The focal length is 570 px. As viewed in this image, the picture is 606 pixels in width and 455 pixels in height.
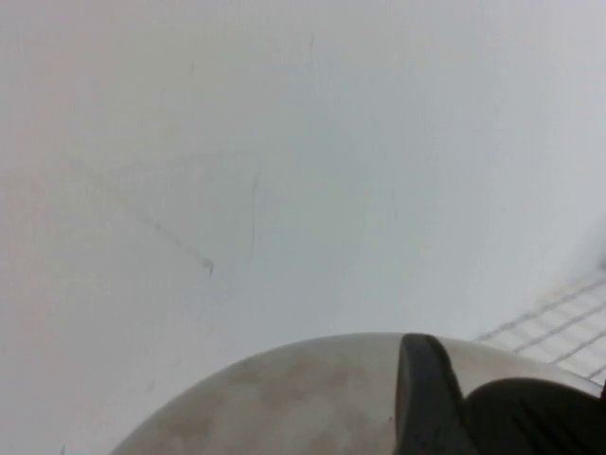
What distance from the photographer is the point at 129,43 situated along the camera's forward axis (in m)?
0.312

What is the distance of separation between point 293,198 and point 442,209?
0.190 metres

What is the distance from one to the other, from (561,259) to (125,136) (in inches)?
24.81

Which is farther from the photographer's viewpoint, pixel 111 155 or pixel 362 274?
pixel 362 274

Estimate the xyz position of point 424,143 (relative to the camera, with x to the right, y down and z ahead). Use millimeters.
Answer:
(112, -82, 509)

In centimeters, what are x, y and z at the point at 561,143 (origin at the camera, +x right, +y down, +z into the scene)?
(29.6, -10.4, 65.0)

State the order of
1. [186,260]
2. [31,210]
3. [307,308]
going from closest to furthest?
1. [31,210]
2. [186,260]
3. [307,308]

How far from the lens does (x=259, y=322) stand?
0.465m

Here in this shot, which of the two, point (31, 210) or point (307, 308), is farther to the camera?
point (307, 308)

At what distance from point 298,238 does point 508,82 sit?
264mm

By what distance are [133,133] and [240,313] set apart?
17.3 centimetres

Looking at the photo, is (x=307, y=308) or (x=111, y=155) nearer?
(x=111, y=155)

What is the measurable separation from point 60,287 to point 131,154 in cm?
8.7

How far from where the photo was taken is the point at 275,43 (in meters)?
0.377

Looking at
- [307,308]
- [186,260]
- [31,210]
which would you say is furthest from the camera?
[307,308]

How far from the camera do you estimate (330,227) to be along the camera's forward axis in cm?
48.0

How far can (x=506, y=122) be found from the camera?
57.0cm

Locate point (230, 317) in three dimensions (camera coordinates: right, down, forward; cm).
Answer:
(-5.3, 6.3, 44.0)

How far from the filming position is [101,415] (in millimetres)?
383

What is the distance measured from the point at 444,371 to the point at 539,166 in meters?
0.604

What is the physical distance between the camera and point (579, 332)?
0.766 metres

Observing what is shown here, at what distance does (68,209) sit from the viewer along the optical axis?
12.62 inches

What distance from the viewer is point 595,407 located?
0.380 ft
